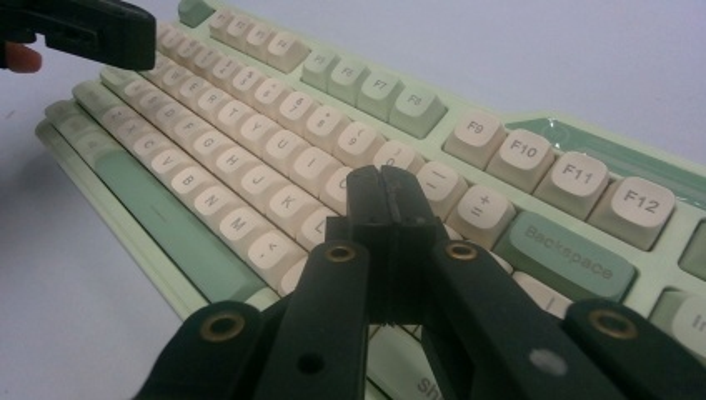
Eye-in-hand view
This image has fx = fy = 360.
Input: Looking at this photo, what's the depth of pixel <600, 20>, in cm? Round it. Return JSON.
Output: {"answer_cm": 21}
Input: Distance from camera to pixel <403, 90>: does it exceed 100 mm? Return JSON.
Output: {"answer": true}
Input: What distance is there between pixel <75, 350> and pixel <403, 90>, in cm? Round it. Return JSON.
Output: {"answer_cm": 18}
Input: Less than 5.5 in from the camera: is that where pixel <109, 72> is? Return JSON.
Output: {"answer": false}
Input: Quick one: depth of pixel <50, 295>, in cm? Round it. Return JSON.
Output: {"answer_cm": 17}
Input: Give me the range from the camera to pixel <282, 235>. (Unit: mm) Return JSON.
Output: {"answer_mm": 136}
